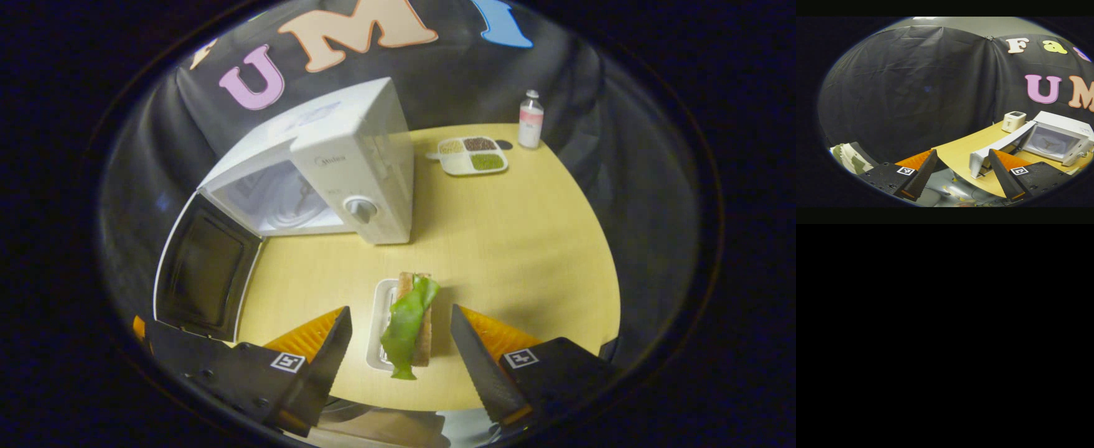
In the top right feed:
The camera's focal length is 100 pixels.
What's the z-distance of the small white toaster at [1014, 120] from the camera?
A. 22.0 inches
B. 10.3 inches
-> A
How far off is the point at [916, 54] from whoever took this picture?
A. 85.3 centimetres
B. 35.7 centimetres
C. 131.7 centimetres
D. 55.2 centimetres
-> D
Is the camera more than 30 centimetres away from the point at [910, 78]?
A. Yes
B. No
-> A
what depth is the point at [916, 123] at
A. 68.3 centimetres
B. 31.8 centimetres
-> A
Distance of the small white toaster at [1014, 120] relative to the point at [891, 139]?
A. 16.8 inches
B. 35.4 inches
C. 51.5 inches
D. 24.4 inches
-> B
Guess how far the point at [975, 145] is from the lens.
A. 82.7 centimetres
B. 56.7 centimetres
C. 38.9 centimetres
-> B
